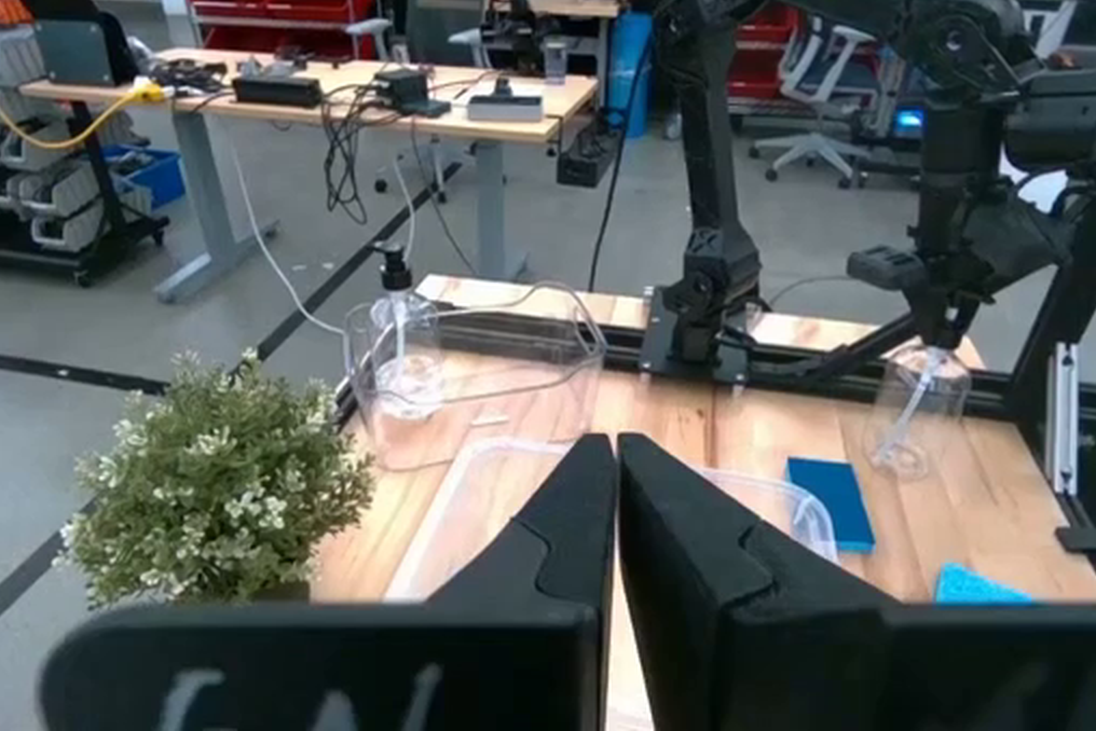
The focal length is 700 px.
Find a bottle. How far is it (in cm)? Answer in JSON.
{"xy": [402, 311], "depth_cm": 68.9}
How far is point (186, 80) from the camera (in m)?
2.286
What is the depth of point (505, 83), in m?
2.241
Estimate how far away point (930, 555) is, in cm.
61.6
